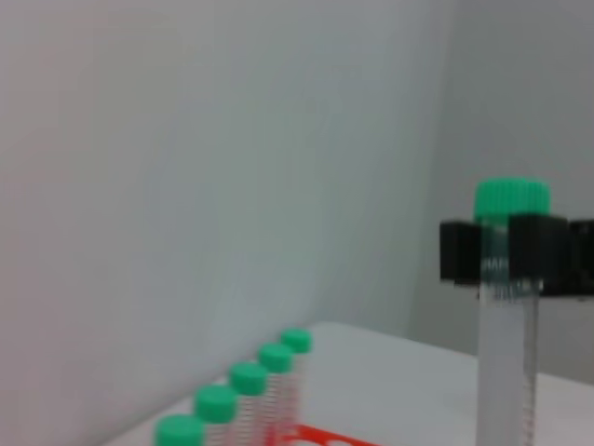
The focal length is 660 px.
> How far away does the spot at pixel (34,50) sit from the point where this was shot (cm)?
around 39.6cm
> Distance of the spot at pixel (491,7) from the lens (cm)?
around 103.4cm
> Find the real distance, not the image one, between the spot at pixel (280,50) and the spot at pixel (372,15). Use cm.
around 21.4cm
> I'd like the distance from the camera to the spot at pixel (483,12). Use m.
around 1.041m
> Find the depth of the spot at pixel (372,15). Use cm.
around 79.6cm
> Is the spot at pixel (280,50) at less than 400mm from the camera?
nope
